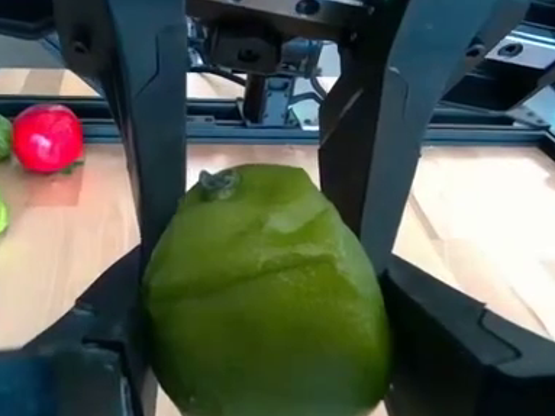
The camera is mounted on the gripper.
(1) What is the distance between the surface at (305,322) and the surface at (322,380), measured point to point? Roughly is fine. Answer in a sentence.
Solution: The Euclidean distance from the surface at (305,322) to the surface at (322,380) measures 10 mm.
(2) What is the distance between the surface at (431,342) and the surface at (493,209), measured point to point? Roughly is fine. Answer in a sentence.
Solution: The Euclidean distance from the surface at (431,342) to the surface at (493,209) measures 507 mm.
(3) What is the distance between the surface at (249,97) and the surface at (420,202), measured point to point? Roughly is fine. Answer in a sentence.
Solution: The Euclidean distance from the surface at (249,97) to the surface at (420,202) measures 222 mm.
(4) depth of the surface at (322,380)
Roughly is fine. Answer in a sentence.
Solution: The surface at (322,380) has a depth from the camera of 77 mm.
(5) Please identify which of the surface at (249,97) and the surface at (305,322) is nearest the camera. Answer in a sentence.
Solution: Comparing how far the surface at (249,97) and the surface at (305,322) are from the camera, the nearer is the surface at (305,322).
(6) Work out how far the surface at (500,152) is from the camera's viewpoint. Roughly is fine. Answer in a sentence.
Solution: The surface at (500,152) lies at roughly 642 mm from the camera.
(7) The surface at (431,342) is it farther from camera than the surface at (420,202)? (yes/no)
Solution: no
